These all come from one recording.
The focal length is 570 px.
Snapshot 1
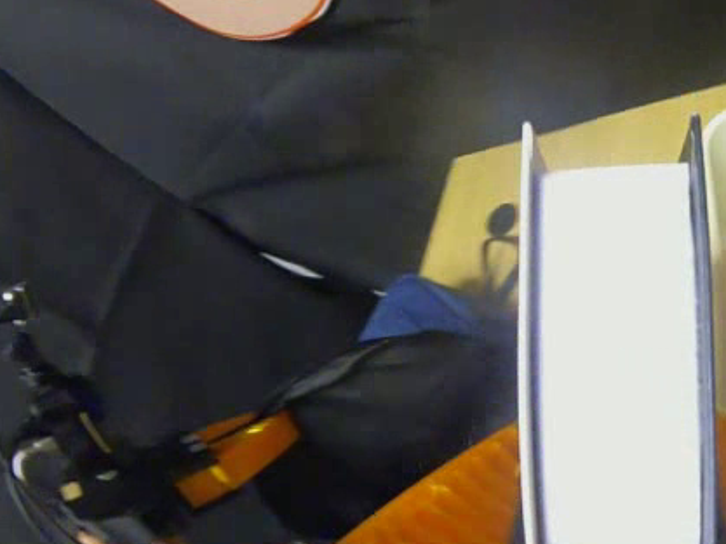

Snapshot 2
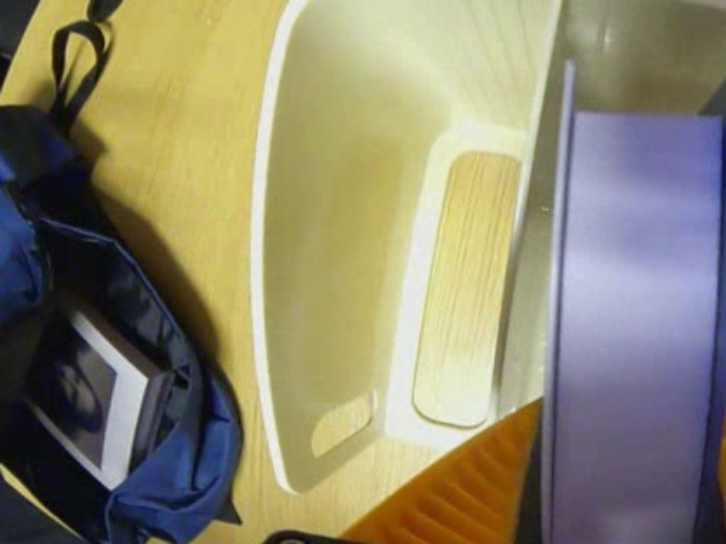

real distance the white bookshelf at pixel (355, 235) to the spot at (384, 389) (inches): 5.0
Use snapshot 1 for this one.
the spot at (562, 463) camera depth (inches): 4.3
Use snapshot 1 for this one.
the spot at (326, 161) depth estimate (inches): 33.9
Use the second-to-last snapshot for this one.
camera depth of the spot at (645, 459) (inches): 4.0
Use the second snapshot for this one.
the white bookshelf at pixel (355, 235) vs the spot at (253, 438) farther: spot at (253, 438)
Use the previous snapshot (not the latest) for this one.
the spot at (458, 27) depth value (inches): 19.8
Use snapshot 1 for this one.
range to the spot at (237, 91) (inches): 27.7
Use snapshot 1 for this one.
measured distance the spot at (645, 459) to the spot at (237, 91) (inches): 28.1
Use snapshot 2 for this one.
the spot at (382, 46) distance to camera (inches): 8.1
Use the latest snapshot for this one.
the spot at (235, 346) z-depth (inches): 15.8
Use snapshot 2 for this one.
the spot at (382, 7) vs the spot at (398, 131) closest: spot at (382, 7)
